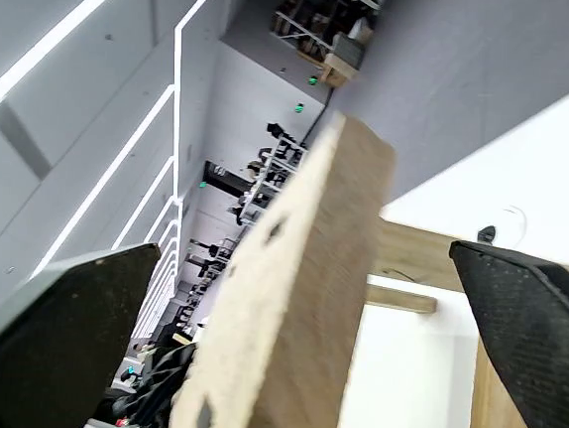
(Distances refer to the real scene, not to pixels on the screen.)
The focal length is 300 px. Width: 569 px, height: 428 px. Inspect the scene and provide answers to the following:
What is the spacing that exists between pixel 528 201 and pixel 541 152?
0.178 ft

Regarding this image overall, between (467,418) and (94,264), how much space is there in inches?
11.75

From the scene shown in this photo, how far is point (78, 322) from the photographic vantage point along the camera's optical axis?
0.064 metres

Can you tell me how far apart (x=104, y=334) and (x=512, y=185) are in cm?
36.9

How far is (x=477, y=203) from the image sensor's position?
0.341m

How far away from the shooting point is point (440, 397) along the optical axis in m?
0.265

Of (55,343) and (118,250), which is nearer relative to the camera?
(55,343)

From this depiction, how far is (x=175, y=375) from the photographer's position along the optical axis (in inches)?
11.20

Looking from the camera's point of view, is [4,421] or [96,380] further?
[96,380]

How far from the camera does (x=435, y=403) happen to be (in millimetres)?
267

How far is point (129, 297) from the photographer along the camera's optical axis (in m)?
0.081

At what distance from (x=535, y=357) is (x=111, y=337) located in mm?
96

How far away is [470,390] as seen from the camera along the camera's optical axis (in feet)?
0.794

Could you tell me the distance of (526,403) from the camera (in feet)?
0.198

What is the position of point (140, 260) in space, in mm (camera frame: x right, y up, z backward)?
(-41, -13, -87)

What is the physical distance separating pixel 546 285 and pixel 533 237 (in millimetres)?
266

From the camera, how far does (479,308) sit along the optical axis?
0.258 ft

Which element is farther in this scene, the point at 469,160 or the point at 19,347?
the point at 469,160

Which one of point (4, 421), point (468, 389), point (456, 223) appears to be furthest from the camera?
point (456, 223)

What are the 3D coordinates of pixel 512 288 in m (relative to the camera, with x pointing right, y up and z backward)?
(0.052, -0.017, -0.065)

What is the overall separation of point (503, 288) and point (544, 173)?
0.958 ft

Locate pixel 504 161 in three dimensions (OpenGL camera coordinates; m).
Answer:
(0.246, 0.059, -0.332)

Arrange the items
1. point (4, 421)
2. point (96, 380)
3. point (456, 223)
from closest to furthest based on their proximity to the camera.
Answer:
point (4, 421)
point (96, 380)
point (456, 223)
